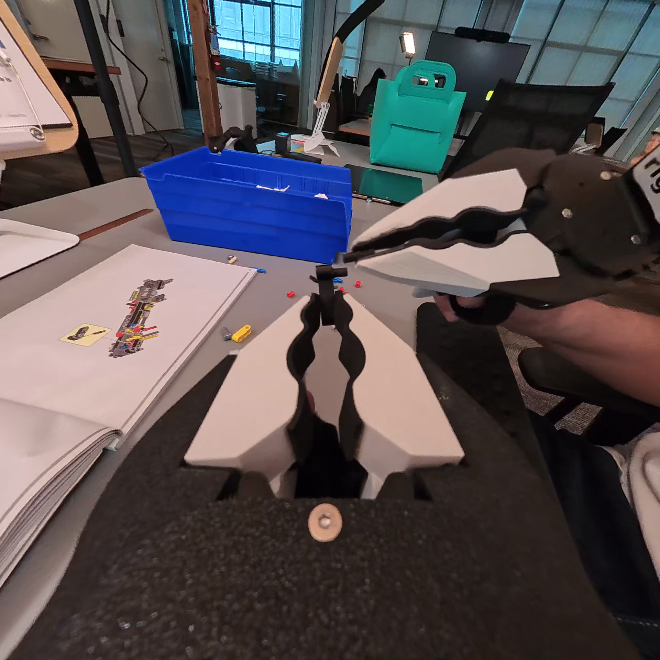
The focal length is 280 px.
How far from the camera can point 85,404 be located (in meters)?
0.22

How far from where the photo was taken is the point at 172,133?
4457 millimetres

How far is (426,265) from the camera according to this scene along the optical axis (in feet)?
0.43

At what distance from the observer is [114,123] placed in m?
0.59

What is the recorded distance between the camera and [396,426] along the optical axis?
72mm

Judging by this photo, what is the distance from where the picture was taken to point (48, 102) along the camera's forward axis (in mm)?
332

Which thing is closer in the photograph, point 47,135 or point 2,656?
point 2,656

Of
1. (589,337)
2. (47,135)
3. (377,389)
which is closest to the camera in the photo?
(377,389)

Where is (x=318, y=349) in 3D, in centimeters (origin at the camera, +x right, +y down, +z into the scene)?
(-1.2, 2.2, 30.3)

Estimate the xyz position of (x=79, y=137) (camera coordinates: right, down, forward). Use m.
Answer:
(-1.605, -1.234, 1.773)

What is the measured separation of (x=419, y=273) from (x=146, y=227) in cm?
51.1

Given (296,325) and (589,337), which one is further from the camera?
(589,337)

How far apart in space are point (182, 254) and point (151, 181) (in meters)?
0.10

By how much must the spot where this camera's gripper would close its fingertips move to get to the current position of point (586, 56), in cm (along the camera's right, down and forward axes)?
(452.6, -480.2, 473.1)

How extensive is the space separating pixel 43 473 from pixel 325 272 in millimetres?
196

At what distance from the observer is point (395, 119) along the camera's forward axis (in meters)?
1.03

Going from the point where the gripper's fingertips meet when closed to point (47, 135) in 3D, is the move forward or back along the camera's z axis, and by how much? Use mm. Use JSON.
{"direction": "forward", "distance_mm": 179}

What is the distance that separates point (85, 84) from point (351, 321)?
2.28 m

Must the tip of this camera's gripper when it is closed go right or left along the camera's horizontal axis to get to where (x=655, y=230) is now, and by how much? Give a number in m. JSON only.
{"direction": "right", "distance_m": 0.174}

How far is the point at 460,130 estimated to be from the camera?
4.99 metres

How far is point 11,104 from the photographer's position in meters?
0.30

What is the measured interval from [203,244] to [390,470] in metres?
0.47

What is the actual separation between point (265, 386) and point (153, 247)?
447 millimetres

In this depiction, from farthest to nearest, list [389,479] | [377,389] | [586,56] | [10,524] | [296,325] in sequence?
[586,56]
[10,524]
[296,325]
[377,389]
[389,479]

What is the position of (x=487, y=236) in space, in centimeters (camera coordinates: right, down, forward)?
(9.6, -5.7, 16.8)

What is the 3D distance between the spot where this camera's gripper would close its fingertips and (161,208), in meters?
0.39

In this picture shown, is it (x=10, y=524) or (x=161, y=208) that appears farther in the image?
(x=161, y=208)
